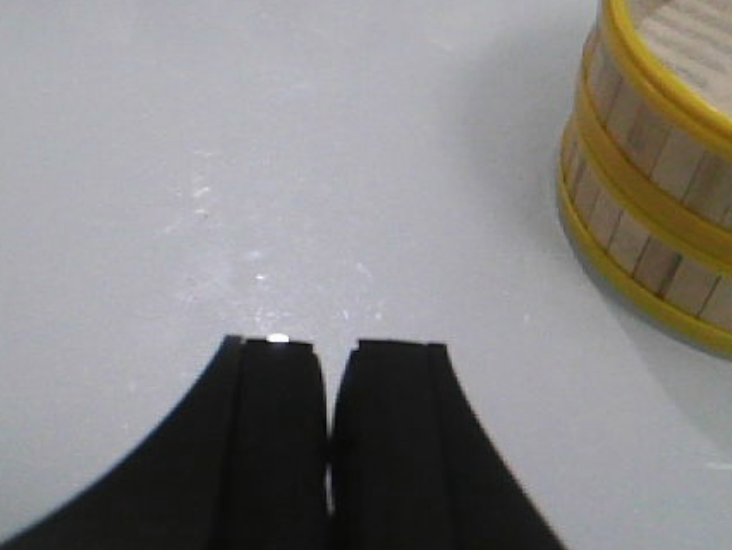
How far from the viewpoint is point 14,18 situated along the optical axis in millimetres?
575

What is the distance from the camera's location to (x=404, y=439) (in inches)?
3.79

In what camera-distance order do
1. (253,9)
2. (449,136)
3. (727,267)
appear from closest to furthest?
(727,267) < (449,136) < (253,9)

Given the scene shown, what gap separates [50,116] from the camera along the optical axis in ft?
1.688

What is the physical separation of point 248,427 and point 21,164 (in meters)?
0.446

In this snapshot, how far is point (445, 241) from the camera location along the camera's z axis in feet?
1.516

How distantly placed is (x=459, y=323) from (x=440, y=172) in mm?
103

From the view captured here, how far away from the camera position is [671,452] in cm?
39.5

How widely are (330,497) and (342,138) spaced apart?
424 millimetres

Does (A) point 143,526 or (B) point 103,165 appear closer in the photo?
(A) point 143,526

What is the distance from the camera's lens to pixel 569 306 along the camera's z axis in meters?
0.439

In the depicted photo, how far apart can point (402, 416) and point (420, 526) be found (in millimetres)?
19

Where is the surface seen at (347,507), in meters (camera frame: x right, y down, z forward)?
(-0.002, 0.023, 0.087)

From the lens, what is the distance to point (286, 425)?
0.097 metres

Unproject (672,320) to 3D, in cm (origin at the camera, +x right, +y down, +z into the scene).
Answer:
(15.0, 2.2, 42.4)

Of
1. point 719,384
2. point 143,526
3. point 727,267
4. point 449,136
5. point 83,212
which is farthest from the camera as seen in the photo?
point 449,136

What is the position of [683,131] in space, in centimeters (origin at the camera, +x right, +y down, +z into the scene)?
(13.2, -6.0, 35.4)

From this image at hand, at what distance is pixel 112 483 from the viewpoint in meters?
0.081

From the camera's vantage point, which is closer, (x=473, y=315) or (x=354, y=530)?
(x=354, y=530)

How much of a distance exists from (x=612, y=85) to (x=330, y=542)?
13.68 inches

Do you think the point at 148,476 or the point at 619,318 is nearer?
the point at 148,476

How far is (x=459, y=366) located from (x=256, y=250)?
124 millimetres

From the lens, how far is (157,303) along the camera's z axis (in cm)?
43.4
